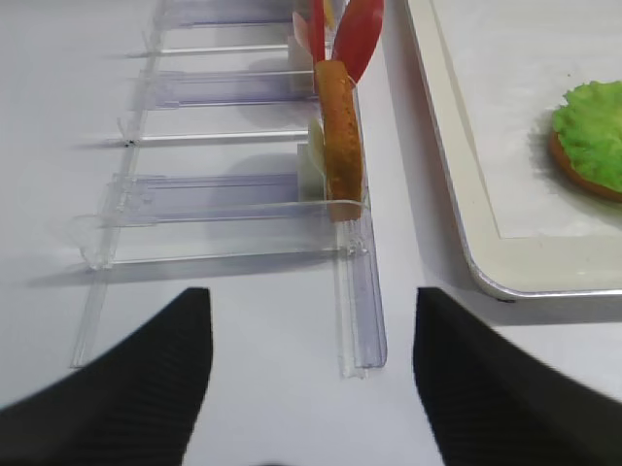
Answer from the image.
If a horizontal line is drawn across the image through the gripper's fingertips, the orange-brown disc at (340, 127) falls above it.
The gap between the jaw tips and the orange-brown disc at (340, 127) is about 0.150 m.
